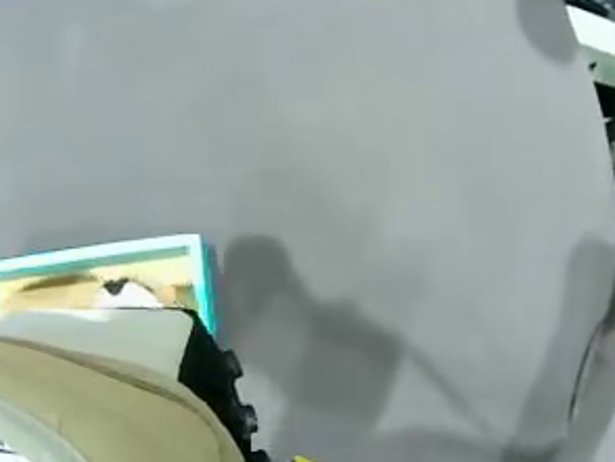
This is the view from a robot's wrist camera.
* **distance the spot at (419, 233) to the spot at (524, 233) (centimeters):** 15.8
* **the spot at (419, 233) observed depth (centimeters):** 50.2
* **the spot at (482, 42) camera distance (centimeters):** 55.5
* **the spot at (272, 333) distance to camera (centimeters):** 45.6
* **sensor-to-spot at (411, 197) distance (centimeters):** 50.4
